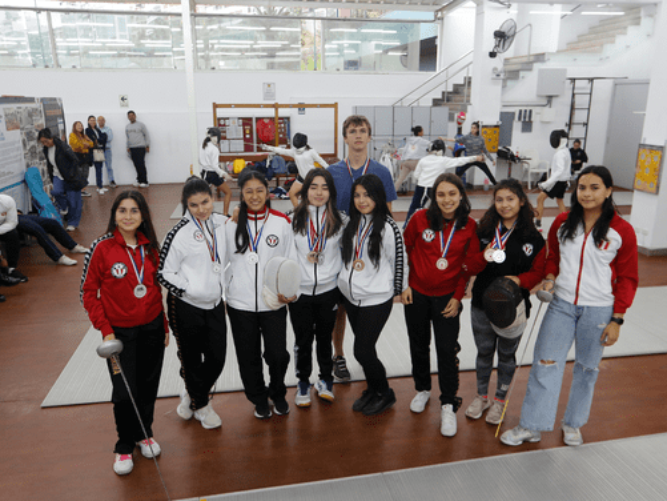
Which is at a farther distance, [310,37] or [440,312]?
[310,37]

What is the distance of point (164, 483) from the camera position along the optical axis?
269 cm

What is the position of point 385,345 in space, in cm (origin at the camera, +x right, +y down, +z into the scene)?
(44, 81, 425)

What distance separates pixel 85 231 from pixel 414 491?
7462 mm

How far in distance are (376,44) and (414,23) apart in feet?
4.22

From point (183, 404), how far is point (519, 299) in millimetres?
2193

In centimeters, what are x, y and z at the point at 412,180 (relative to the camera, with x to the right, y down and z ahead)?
(188, -167, 1195)

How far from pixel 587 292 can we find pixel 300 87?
39.0 ft

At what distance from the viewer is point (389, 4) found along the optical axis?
1350cm

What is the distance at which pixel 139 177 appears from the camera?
1278cm

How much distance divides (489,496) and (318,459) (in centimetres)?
95

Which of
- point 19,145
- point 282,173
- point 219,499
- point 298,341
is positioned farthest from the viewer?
point 282,173

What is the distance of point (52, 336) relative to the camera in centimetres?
457

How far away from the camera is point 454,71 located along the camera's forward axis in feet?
45.5

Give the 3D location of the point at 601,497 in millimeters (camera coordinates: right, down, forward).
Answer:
(1376, 1270, 2556)

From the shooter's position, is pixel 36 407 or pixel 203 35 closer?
pixel 36 407

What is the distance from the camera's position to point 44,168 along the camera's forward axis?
878cm

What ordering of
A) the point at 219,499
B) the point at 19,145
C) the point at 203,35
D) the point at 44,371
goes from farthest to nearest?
the point at 203,35
the point at 19,145
the point at 44,371
the point at 219,499

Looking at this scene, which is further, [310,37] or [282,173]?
[310,37]

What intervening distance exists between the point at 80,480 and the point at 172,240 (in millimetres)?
1396

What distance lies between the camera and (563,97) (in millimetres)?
12415

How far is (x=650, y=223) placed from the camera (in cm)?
675

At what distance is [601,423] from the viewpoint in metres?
3.20
